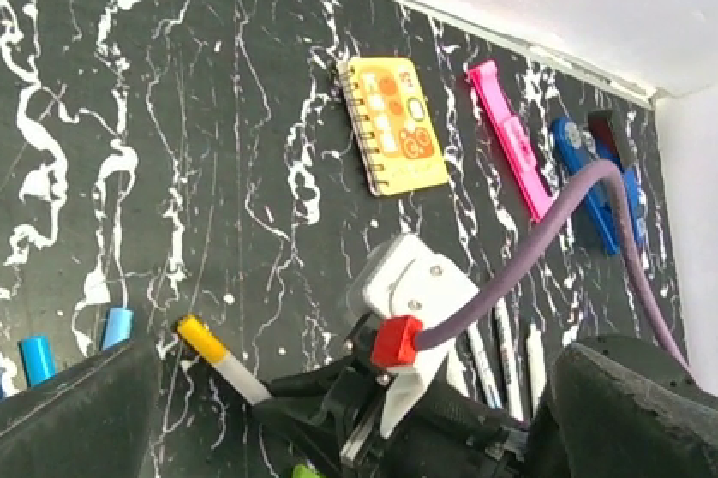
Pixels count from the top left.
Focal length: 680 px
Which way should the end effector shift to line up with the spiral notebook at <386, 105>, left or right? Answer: It's right for the spiral notebook at <386, 105>.
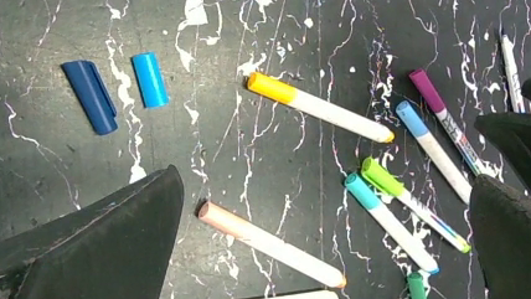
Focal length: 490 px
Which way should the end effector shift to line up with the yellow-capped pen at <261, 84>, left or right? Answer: It's left for the yellow-capped pen at <261, 84>.
